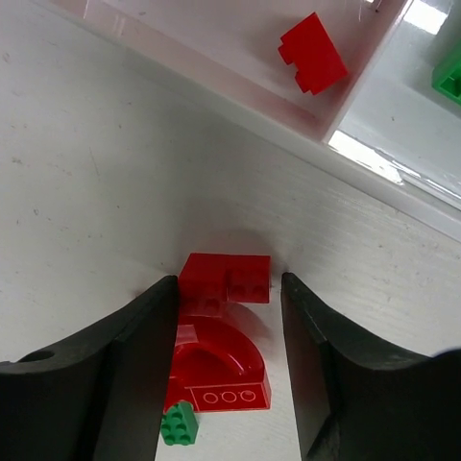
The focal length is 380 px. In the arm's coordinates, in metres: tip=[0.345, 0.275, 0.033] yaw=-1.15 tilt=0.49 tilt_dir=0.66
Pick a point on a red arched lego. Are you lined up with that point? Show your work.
Red arched lego: pixel (218, 374)
Where the gripper would land: (229, 282)
Error right in the image ≈ -0.005 m
Error up in the image ≈ -0.037 m
Image right, in the arm's axes = (cos(yaw), sin(yaw)) = (cos(-1.15), sin(-1.15)) = (0.408, -0.913)
Image up, in the arm's axes = (-sin(yaw), cos(yaw)) = (0.913, 0.408)
Move = error right × image right + error up × image up = -0.005 × (0.408, -0.913) + (-0.037) × (0.913, 0.408) = (-0.036, -0.011) m
Goal = tip + move = (0.345, 0.275) + (-0.036, -0.011) = (0.309, 0.264) m
Distance to move = √((-0.036)² + (-0.011)²) = 0.038 m
Lined up (within 0.02 m)? 0.038 ≥ 0.02, so no
